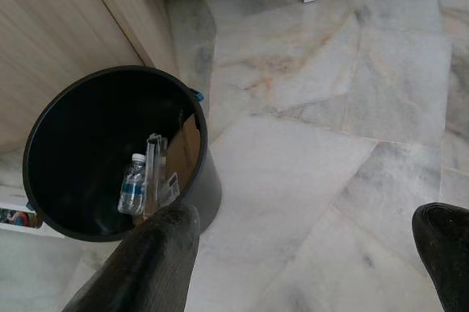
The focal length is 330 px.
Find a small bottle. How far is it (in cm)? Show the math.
Position in the image: (131, 193)
Edge pixels: (129, 213), (140, 154)
Span in pixels = √((140 − 129)² + (213 − 154)²) = 60 px
Physical span ≈ 13.0 cm
Distance = focal length × physical span ÷ span in pixels = 330 × 13.0 ÷ 60 = 71.5 cm
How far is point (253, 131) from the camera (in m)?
0.78
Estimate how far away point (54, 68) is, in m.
0.57
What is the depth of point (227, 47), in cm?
85.7
